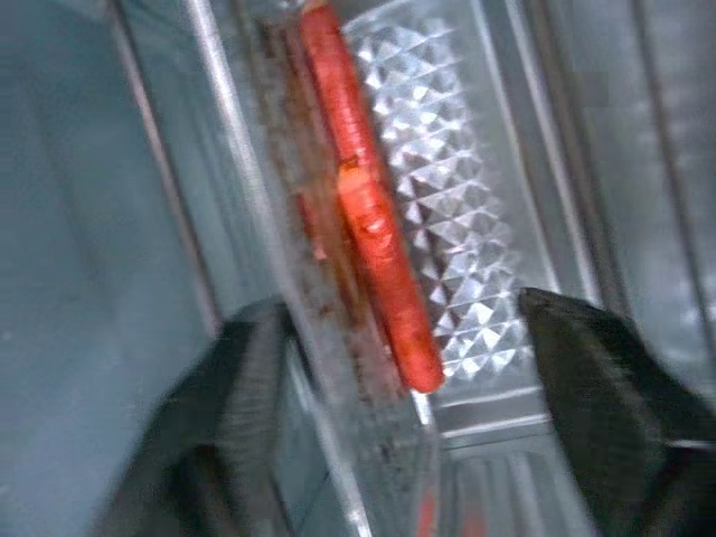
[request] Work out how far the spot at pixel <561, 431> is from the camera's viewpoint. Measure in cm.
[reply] ~8.3 cm
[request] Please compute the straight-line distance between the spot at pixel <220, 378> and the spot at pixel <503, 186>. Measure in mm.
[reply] ~225 mm
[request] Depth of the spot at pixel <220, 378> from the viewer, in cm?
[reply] ~6.8 cm
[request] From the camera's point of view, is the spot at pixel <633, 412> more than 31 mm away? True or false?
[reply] true
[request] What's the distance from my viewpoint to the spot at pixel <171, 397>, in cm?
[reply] ~6.7 cm
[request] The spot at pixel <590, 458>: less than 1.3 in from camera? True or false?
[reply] false
